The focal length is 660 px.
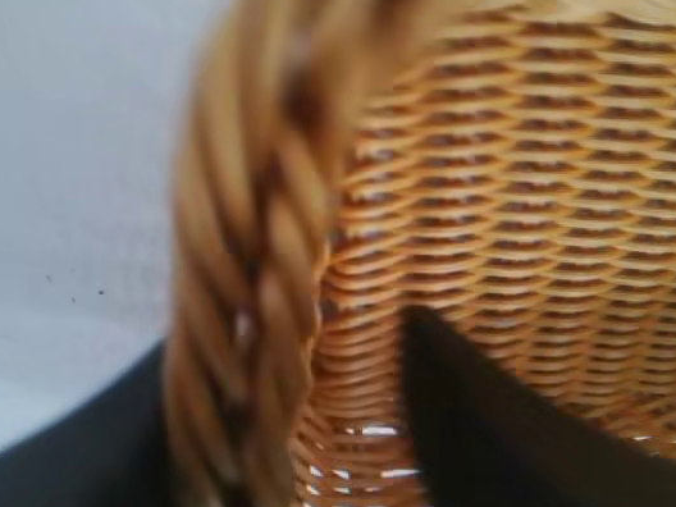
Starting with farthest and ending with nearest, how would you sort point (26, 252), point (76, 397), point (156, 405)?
point (76, 397), point (26, 252), point (156, 405)

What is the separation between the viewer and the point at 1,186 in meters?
0.134

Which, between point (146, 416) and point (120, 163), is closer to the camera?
point (146, 416)

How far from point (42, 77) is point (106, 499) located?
94 mm

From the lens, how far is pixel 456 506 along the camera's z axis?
0.090 metres

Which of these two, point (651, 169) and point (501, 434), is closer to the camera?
point (501, 434)

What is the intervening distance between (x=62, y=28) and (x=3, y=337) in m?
0.071

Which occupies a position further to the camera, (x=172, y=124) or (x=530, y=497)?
(x=172, y=124)

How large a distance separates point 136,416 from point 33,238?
76mm

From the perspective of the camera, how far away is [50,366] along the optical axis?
157 mm

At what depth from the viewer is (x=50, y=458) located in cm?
7.0

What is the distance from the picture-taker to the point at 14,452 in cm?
7.3

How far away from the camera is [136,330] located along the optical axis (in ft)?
0.521

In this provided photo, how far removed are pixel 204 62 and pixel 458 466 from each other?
0.091m

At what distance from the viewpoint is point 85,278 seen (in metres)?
0.149

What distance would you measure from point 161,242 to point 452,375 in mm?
82

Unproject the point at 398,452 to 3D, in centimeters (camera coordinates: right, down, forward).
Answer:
(1.6, 5.2, 17.9)

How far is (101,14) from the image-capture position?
0.406 feet

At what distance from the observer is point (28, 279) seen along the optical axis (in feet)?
0.477

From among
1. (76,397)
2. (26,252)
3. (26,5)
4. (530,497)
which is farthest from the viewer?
(76,397)

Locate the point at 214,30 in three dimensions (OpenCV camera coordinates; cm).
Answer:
(-2.5, -4.5, 13.0)

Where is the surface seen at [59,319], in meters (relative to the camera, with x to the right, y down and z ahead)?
(-0.064, 0.015, 0.152)
